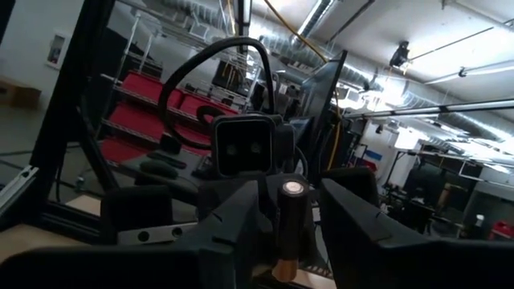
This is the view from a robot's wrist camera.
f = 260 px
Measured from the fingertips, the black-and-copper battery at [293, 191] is 12 millimeters away.
